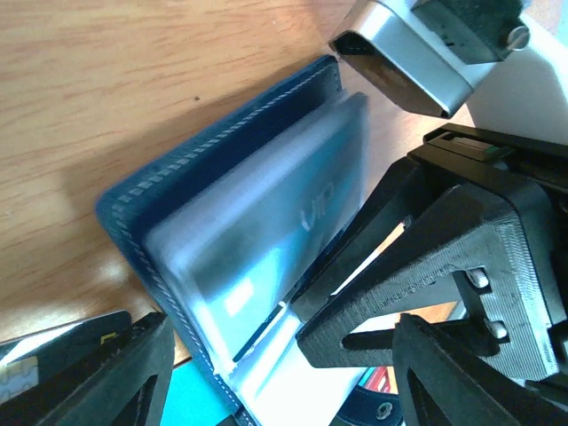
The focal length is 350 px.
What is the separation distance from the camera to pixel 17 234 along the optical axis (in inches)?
2.88

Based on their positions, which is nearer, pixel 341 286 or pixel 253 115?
pixel 253 115

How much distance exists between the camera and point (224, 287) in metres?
0.097

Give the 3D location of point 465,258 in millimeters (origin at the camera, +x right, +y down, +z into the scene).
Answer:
(51, 13, 96)

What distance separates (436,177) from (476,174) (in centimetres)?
2.3

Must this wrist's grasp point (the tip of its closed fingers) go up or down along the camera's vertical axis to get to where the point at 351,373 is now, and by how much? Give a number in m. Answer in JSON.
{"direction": "down", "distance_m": 0.055}

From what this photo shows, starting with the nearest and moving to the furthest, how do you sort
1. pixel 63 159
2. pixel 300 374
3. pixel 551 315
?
1. pixel 63 159
2. pixel 551 315
3. pixel 300 374

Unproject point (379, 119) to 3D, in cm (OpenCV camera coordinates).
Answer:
(4.9, -4.5, 17.3)

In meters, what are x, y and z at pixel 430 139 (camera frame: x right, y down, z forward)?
(0.068, -0.032, 0.157)

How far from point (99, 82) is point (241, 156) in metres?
0.044

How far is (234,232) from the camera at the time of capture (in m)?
0.095

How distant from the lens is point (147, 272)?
91 millimetres

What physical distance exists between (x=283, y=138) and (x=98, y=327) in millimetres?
77

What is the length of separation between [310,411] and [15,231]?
147 mm

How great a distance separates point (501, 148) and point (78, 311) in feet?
0.447

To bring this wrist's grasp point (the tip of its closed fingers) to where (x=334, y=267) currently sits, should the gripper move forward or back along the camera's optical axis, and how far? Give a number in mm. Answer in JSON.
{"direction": "forward", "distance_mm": 44}

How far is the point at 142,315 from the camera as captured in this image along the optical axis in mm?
100

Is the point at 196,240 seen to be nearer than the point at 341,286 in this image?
Yes

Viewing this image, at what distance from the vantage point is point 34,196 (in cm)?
7.4

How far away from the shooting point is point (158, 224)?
90 mm

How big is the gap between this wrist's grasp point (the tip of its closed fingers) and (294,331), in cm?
5.1

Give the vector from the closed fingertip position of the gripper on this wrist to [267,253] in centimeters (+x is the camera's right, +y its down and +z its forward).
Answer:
(-0.5, -2.0, 1.4)

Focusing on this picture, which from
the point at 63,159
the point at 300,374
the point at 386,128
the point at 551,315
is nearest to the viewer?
the point at 63,159

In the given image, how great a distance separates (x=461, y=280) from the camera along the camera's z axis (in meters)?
0.111

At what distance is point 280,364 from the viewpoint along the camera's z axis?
5.48 inches

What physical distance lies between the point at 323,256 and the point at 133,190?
0.083 meters

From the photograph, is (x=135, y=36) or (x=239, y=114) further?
(x=239, y=114)
